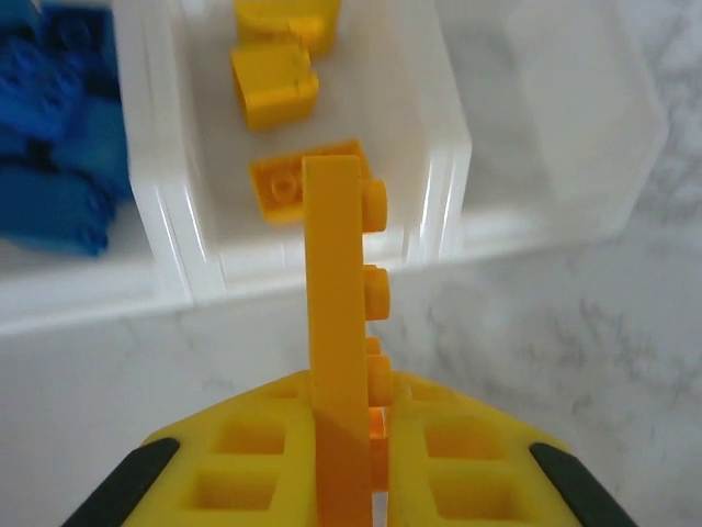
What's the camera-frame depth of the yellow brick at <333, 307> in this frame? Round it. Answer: 8 centimeters
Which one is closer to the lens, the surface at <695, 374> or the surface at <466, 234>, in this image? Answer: the surface at <466, 234>
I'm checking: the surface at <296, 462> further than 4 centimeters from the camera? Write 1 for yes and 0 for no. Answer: 1
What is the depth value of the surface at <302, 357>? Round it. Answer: 23 centimeters
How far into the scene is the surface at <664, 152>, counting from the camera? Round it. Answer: 31 centimeters
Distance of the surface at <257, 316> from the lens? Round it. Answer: 24 centimeters
